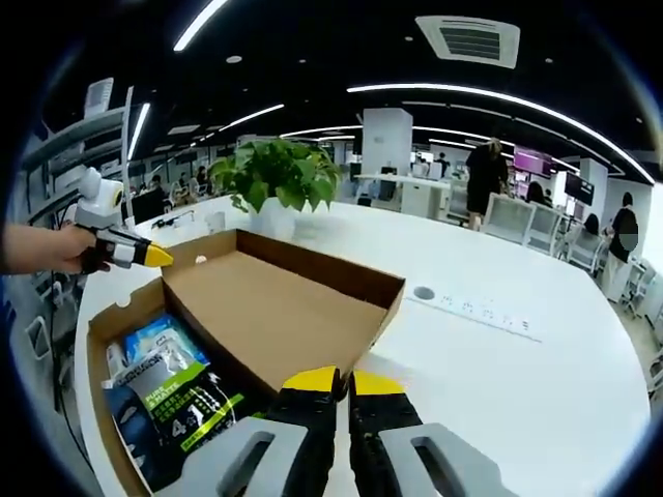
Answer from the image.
camera-to-spot at pixel (444, 242) distance	2 feet
the spot at pixel (237, 233) depth	1 foot
the spot at pixel (414, 189) depth estimate	9 feet
the spot at pixel (409, 133) camera range	16 feet
estimated depth of the spot at pixel (209, 153)	16 feet
range to the spot at pixel (219, 202)	4 feet
